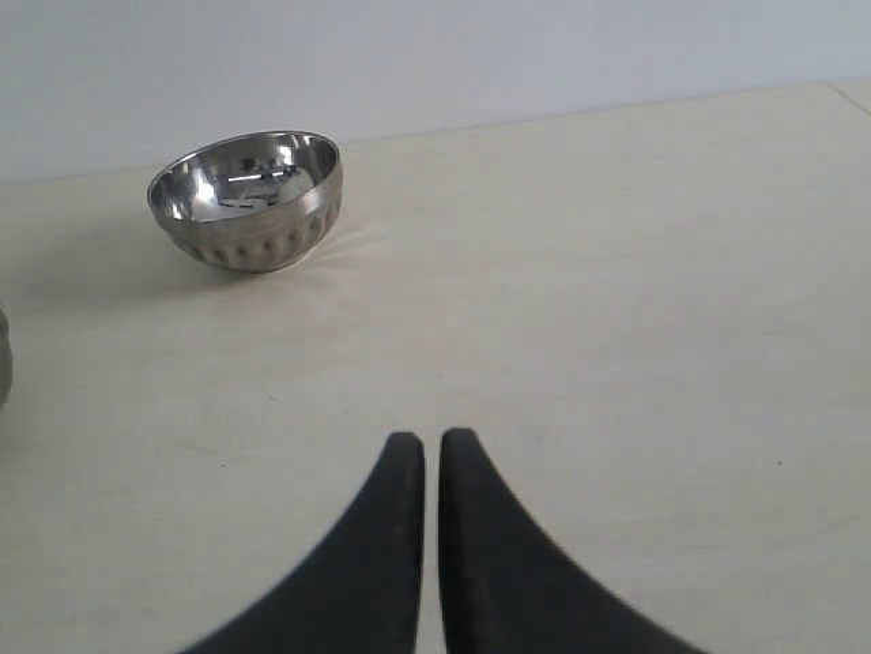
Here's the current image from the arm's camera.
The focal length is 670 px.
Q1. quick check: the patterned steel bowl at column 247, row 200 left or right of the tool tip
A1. left

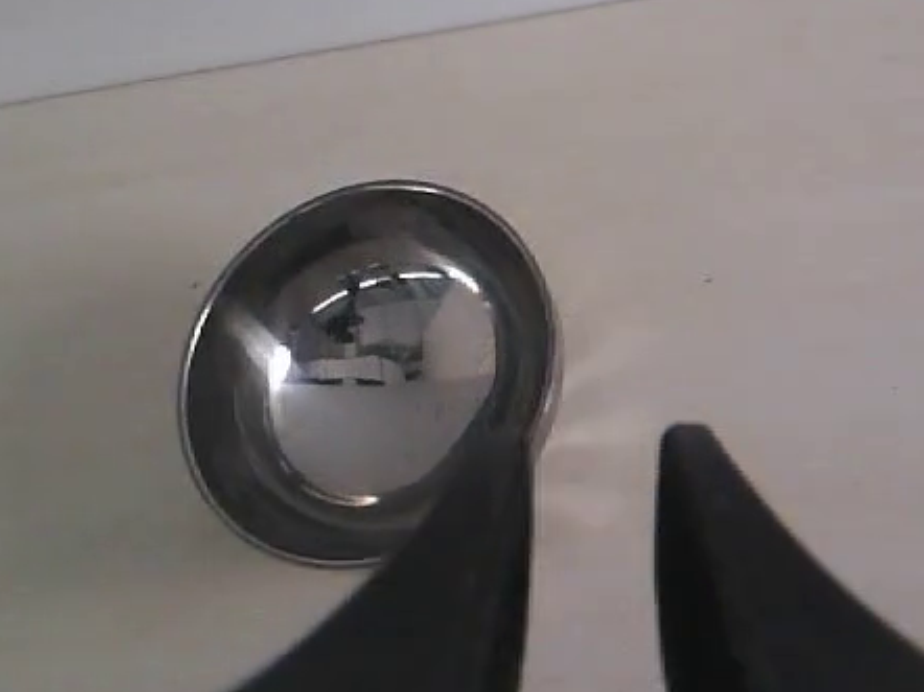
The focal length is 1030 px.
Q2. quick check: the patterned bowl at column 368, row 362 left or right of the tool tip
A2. left

